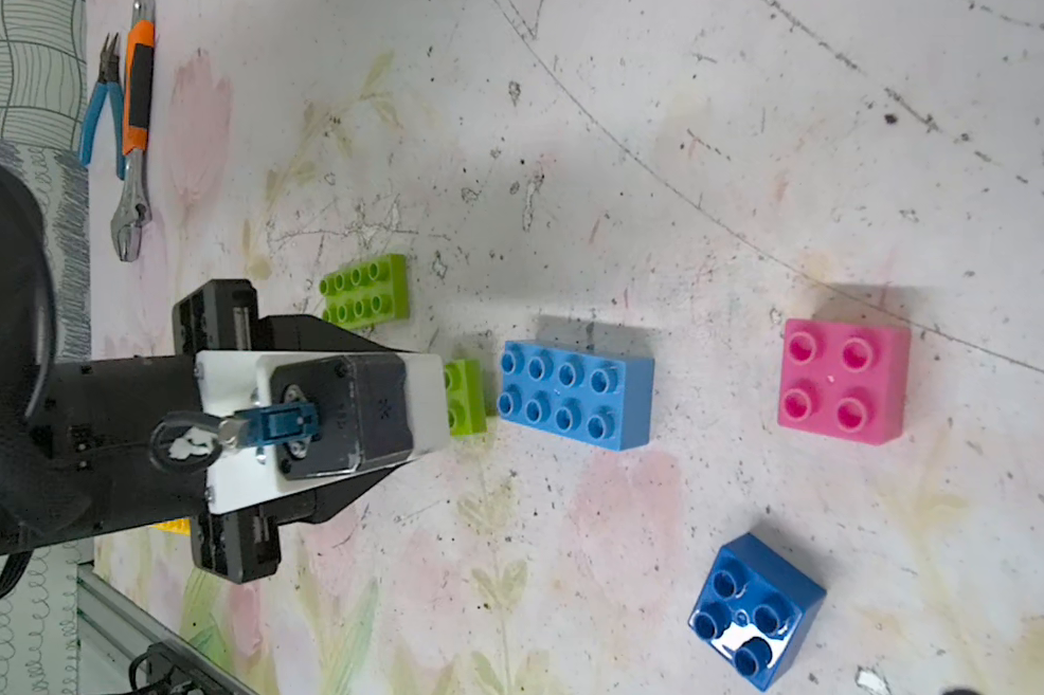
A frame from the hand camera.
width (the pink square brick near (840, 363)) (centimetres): 3.5
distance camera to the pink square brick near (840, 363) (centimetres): 20.5
